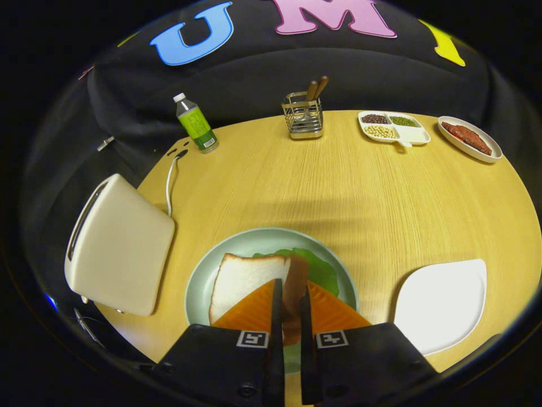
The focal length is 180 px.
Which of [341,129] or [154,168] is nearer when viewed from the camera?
[341,129]

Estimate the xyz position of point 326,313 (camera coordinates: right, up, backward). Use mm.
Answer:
(30, -74, -87)

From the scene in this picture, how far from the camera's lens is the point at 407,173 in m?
0.244

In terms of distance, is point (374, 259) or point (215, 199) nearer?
point (374, 259)

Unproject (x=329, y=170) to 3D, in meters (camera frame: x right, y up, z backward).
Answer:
(0.100, 0.066, -0.301)

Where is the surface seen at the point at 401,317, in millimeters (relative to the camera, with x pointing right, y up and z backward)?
(131, -137, -119)

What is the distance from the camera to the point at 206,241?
0.283 meters

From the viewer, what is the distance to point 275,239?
221 millimetres

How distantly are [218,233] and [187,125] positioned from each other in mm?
342

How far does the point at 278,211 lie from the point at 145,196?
438 millimetres

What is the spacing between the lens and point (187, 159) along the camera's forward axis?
1.677 ft

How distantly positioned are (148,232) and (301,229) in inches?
9.24

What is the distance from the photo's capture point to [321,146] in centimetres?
35.3

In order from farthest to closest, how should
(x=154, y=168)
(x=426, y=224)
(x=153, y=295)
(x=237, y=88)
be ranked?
(x=154, y=168), (x=237, y=88), (x=153, y=295), (x=426, y=224)

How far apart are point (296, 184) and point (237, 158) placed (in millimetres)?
183

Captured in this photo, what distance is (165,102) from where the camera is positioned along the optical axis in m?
0.540

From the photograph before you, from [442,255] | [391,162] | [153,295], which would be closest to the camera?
[442,255]

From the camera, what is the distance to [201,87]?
48.7 centimetres

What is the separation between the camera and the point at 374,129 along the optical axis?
316 mm

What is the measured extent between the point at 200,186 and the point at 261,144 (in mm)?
180

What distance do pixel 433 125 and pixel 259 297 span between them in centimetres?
57.6

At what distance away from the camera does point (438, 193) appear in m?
0.200
